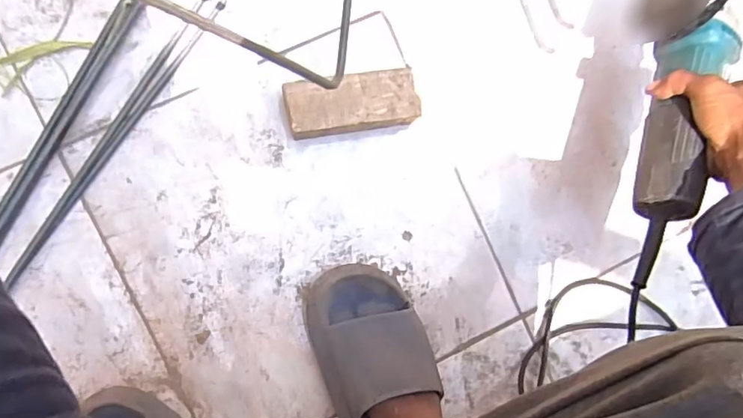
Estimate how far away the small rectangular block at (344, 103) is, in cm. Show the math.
Edges: (285, 112), (417, 93)
Actual size ≈ 15.0 cm
Size in the image = √((417 - 285)² + (112 - 93)²) = 133 px
Focal length ≈ 540 px
Distance from the camera = focal length · actual size / size in the image = 540 · 15.0 / 133 = 60.9 cm
